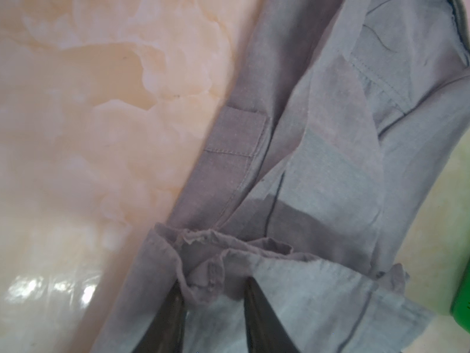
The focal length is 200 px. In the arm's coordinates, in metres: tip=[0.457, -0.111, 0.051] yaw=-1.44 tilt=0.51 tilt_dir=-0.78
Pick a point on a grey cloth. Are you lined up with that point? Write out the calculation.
Grey cloth: pixel (360, 94)
Where the gripper would land: (187, 249)
Offset right in the picture ≈ 0.135 m
Offset up in the picture ≈ 0.099 m
Picture right, in the arm's axes = (cos(yaw), sin(yaw)) = (cos(-1.44), sin(-1.44)) = (0.130, -0.991)
Picture up, in the arm's axes = (-sin(yaw), cos(yaw)) = (0.991, 0.130)
Move = offset right × picture right + offset up × picture up = 0.135 × (0.130, -0.991) + 0.099 × (0.991, 0.130) = (0.116, -0.121) m
Target = tip + move = (0.457, -0.111) + (0.116, -0.121) = (0.573, -0.232) m
Distance to move = √(0.116² + (-0.121)²) = 0.168 m
Lined up (within 0.02 m)? 0.168 ≥ 0.02, so no
